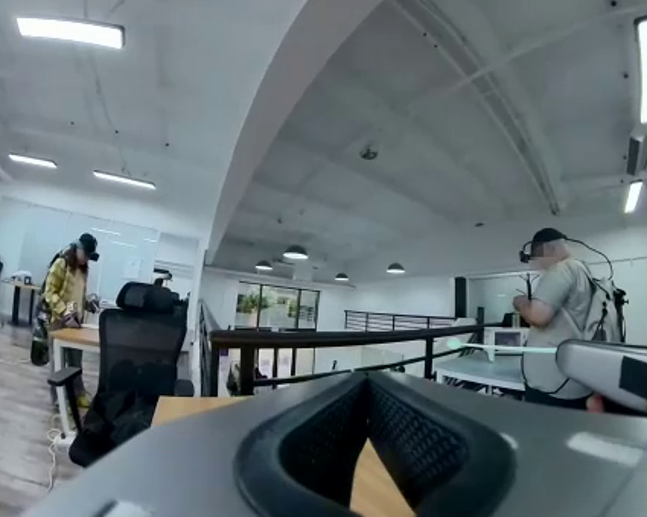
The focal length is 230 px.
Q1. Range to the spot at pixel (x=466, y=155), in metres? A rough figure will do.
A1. 3.06m.

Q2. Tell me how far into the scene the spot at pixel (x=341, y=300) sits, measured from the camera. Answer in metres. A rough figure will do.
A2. 7.61m.

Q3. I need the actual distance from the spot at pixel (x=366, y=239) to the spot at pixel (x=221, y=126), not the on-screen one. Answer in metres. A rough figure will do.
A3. 5.19m.

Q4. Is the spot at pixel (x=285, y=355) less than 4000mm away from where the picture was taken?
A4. No.

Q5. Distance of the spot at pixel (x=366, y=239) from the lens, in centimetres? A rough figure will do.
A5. 732cm.

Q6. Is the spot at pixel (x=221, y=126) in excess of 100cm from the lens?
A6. Yes.

